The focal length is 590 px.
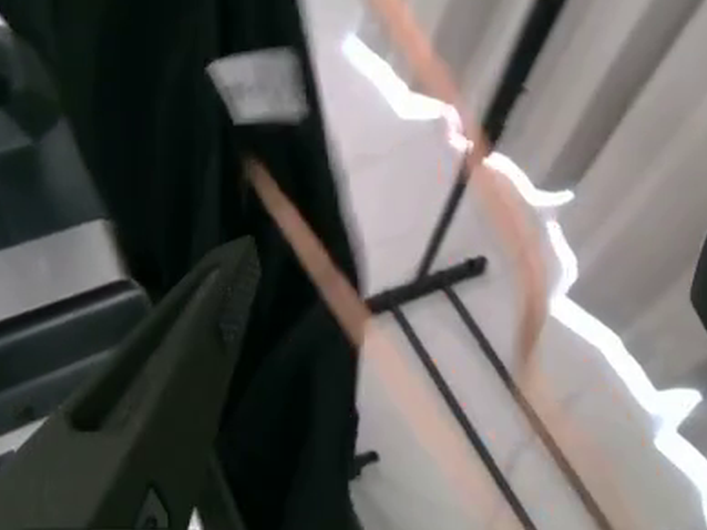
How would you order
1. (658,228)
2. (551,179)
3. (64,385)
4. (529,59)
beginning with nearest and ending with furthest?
1. (64,385)
2. (529,59)
3. (658,228)
4. (551,179)

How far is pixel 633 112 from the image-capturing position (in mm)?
1051

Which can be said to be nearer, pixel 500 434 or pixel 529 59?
pixel 529 59

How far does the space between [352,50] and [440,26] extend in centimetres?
45.1

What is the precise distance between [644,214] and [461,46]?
0.605 m

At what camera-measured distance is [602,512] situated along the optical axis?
1.126 meters

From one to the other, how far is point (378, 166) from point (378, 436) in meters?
0.713

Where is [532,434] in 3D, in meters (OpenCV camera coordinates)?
(0.381, 0.359, 1.204)

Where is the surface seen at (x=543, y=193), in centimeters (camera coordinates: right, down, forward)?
(45.9, -17.2, 136.8)

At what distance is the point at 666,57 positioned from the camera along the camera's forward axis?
955 millimetres

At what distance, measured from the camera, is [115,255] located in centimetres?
40.0

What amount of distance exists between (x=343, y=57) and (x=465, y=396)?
1.075m

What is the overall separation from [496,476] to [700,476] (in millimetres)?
416

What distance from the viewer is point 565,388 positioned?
1266 mm

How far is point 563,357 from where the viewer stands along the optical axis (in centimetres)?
131.1

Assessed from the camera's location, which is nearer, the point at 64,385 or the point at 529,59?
the point at 64,385

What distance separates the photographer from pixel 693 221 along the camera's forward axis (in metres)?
0.971

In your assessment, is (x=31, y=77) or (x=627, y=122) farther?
(x=627, y=122)

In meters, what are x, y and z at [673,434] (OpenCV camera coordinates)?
(0.667, 0.355, 1.145)

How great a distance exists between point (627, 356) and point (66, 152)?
3.779 ft

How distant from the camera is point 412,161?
158.1 centimetres

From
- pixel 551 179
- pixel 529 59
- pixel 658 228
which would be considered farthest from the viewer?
pixel 551 179

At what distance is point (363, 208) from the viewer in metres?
1.463
